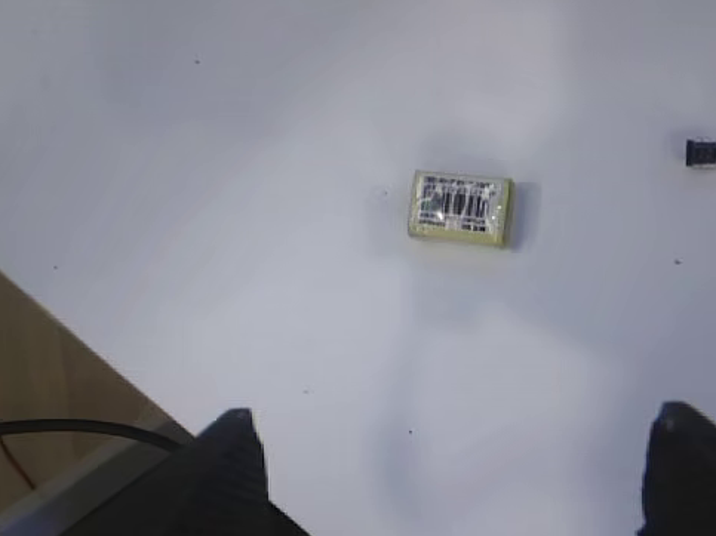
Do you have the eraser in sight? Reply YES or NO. YES
